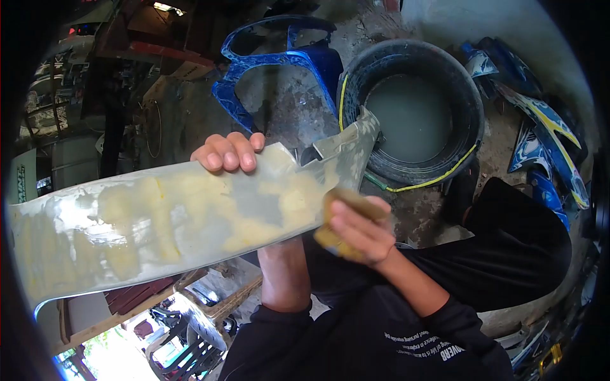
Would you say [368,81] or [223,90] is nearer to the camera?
[368,81]

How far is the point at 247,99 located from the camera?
792 mm

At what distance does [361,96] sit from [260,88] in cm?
50.1

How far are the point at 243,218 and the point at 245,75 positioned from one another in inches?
35.33

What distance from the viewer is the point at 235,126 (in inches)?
33.12

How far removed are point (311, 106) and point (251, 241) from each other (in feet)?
2.095

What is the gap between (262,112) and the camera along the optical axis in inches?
30.28

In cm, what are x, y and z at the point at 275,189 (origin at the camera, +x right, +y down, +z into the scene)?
(-3.0, -0.7, 17.8)

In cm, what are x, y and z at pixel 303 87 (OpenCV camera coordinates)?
(-1.9, -41.7, 66.3)

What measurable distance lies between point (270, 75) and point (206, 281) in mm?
1462

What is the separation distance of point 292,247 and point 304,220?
38mm

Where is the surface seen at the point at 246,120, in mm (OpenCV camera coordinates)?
(-224, -274, 646)

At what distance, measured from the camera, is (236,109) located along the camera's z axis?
0.595 meters

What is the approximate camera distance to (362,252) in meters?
0.223

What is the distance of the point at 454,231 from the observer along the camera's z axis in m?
0.546

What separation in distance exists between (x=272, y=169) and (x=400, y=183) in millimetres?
293

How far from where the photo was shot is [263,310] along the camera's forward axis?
30.2 centimetres

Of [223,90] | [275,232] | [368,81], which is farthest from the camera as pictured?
[223,90]

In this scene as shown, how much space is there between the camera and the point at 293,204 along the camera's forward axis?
7.26 inches

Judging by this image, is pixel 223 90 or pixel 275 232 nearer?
pixel 275 232

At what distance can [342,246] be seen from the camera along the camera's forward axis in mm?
216

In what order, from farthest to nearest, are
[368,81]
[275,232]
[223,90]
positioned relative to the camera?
[223,90], [368,81], [275,232]
